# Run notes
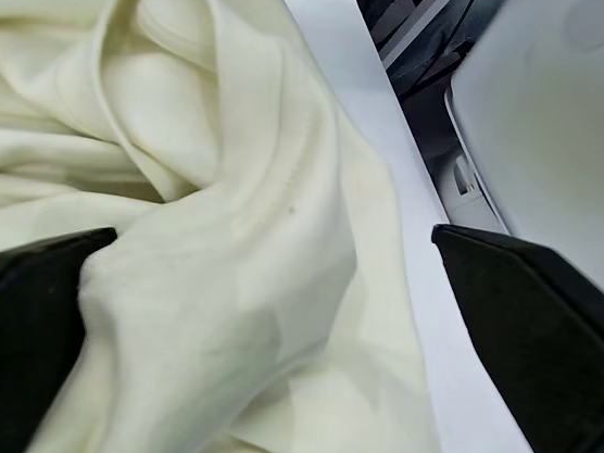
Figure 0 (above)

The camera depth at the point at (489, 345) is 75 mm.
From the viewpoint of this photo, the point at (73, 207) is 87 mm away.
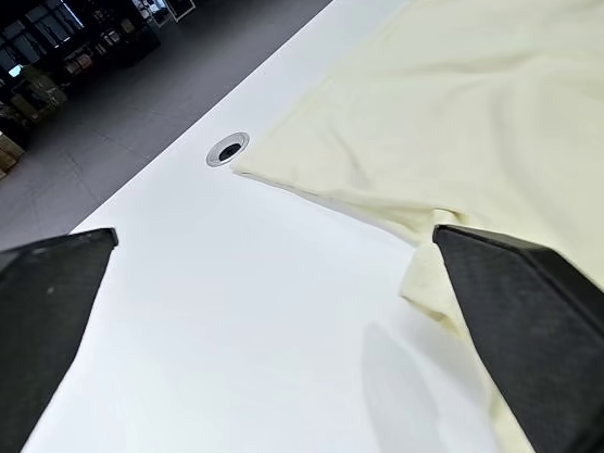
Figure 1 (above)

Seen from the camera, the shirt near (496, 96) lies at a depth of 287 mm.
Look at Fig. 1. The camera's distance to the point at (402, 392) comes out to 177 mm.
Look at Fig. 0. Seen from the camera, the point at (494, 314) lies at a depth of 73 mm.
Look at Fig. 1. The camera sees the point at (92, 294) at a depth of 87 mm.
